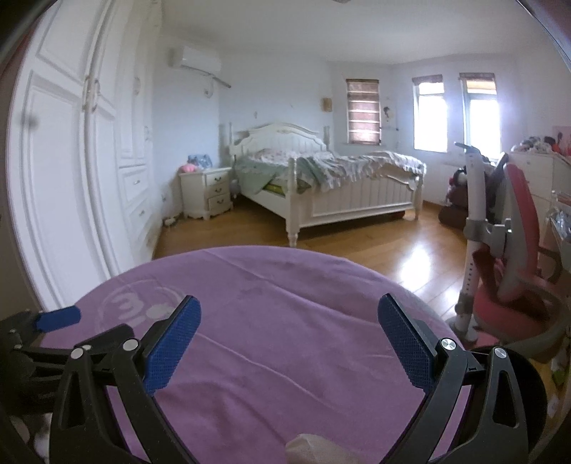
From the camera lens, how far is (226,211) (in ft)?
9.256

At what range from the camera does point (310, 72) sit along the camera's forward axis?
325.0cm

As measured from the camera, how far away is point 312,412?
5.60 inches

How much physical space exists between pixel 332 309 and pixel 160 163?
272.9 cm

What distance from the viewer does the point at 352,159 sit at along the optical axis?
1.818 metres

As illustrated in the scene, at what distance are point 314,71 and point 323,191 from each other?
10.465ft

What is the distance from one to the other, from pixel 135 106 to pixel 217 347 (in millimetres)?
1684

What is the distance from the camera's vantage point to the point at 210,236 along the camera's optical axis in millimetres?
2038

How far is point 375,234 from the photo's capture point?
6.540 feet

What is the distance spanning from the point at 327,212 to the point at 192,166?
183.6 cm

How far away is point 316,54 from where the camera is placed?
2962 millimetres

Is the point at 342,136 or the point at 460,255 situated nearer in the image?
the point at 460,255

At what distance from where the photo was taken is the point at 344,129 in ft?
12.418

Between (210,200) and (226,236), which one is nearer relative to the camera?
(226,236)

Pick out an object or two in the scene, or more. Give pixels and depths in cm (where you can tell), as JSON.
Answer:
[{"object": "wooden floor", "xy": [375, 250], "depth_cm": 168.9}, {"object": "pink chair", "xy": [514, 271]}]

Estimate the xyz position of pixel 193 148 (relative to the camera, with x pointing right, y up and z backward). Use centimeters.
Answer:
(-127.2, 122.9, -266.8)

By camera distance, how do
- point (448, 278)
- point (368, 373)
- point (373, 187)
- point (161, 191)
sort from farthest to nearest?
point (161, 191) > point (373, 187) > point (448, 278) > point (368, 373)

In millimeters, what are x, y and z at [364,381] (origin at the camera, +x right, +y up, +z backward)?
(73, -135, -166)
